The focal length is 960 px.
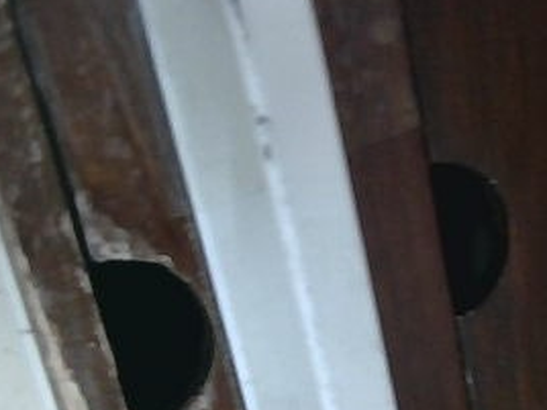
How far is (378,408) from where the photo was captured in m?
0.181

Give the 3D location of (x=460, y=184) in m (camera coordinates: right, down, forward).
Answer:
(0.044, -0.005, 0.222)

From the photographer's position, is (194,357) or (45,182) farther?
(194,357)

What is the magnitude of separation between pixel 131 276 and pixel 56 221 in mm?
20

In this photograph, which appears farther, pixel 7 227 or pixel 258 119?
pixel 7 227

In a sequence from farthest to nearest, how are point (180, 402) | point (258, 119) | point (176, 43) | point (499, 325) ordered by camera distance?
point (499, 325)
point (180, 402)
point (176, 43)
point (258, 119)

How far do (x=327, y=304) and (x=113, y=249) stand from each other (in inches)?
1.87

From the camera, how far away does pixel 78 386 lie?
0.195 m

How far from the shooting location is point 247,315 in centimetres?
19.9

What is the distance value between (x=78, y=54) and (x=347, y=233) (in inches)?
2.43

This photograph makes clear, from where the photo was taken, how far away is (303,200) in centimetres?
17.0

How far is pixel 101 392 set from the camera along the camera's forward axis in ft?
0.647

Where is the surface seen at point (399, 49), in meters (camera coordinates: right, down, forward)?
(0.028, -0.034, 0.211)

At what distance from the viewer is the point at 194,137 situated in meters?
0.191

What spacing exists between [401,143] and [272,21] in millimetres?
61

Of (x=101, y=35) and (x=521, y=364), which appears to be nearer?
(x=101, y=35)

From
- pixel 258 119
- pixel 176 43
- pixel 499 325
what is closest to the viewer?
pixel 258 119

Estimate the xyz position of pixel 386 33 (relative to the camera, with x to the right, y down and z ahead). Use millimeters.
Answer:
(25, -37, 209)

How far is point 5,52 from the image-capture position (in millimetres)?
183

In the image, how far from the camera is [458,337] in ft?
0.745

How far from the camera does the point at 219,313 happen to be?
20.1 centimetres

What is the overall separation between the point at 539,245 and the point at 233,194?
8.4cm
